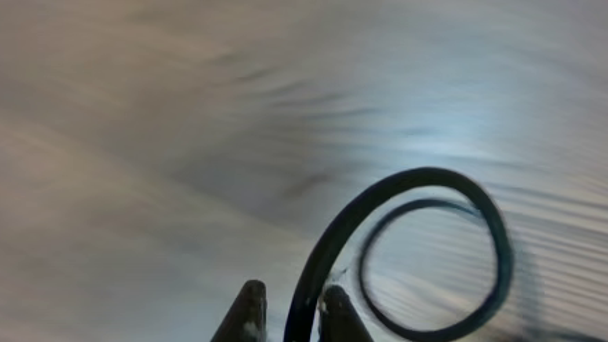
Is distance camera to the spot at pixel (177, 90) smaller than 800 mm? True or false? true
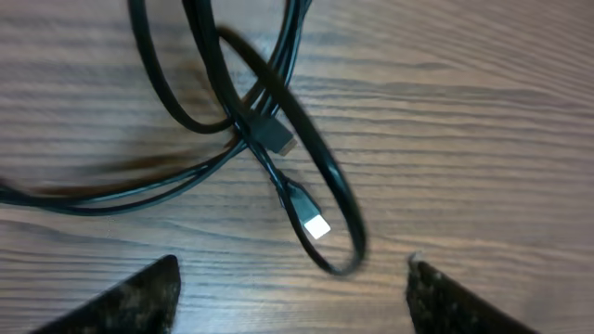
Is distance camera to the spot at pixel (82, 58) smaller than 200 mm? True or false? true
